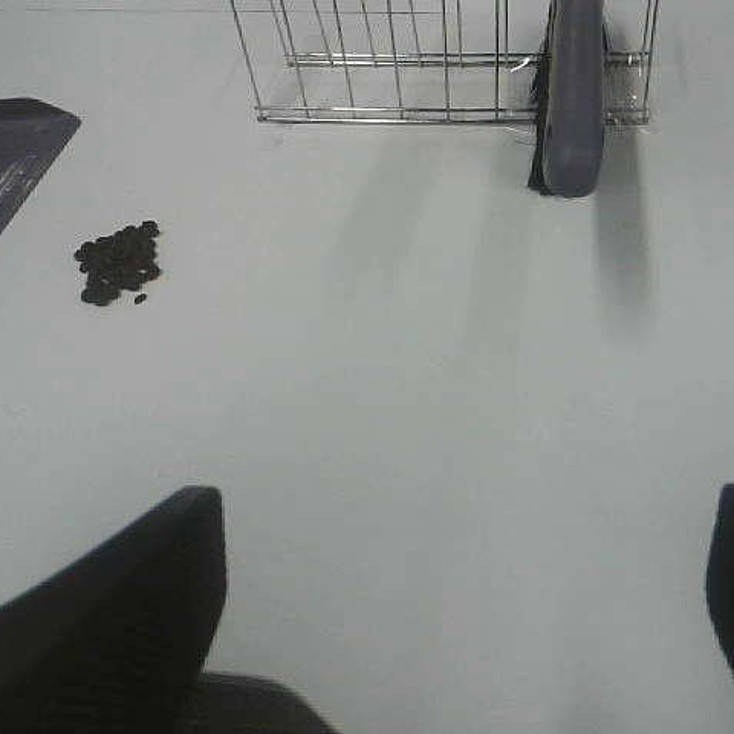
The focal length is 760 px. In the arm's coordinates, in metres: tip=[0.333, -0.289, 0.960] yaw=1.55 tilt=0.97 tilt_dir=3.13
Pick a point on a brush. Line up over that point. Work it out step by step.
Brush: at (574, 107)
Going straight down, the gripper lands: below the image
Gap right in the image ≈ 0.054 m
Gap up in the image ≈ 0.253 m
Image right, in the arm's axes = (cos(yaw), sin(yaw)) = (cos(1.55), sin(1.55)) = (0.021, 1.000)
Image up, in the arm's axes = (-sin(yaw), cos(yaw)) = (-1.000, 0.021)
Move = gap right × image right + gap up × image up = 0.054 × (0.021, 1.000) + 0.253 × (-1.000, 0.021) = (-0.252, 0.059) m
Goal = tip + move = (0.333, -0.289) + (-0.252, 0.059) = (0.081, -0.230) m
Length of the move = √((-0.252)² + 0.059²) = 0.259 m
Lined up already (within 0.02 m)? 0.259 ≥ 0.02, so no
